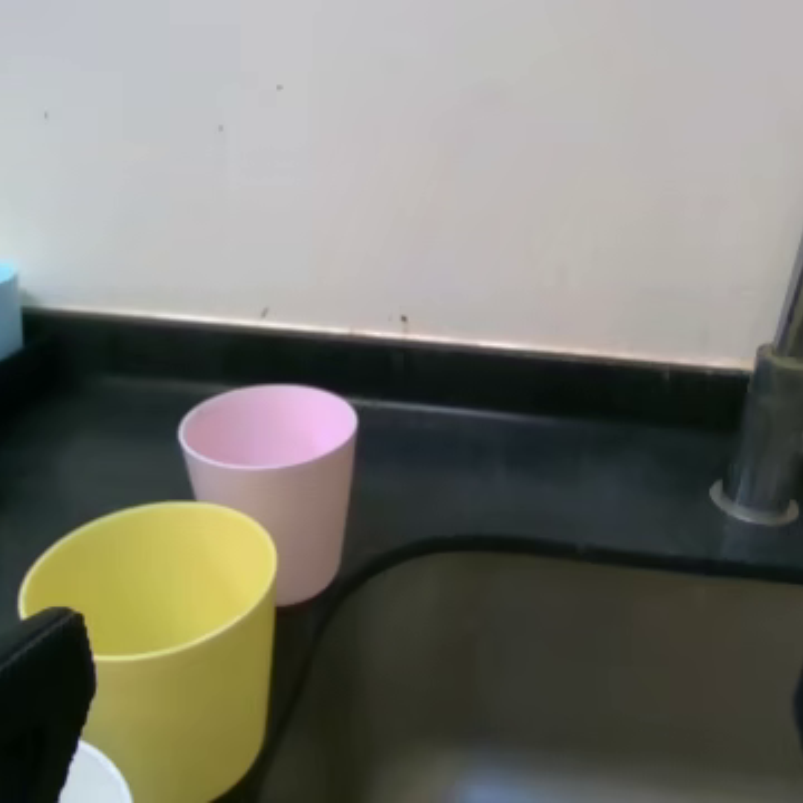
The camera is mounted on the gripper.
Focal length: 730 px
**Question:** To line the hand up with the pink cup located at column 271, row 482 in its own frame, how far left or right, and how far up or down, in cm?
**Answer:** left by 7.4 and down by 8.7

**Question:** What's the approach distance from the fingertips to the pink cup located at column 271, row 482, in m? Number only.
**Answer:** 0.164

